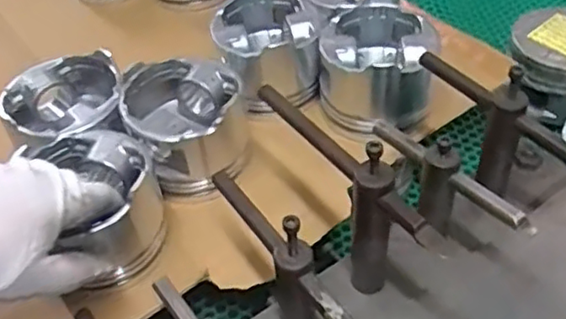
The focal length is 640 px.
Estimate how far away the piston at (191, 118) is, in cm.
53.9
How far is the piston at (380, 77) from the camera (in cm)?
58.9
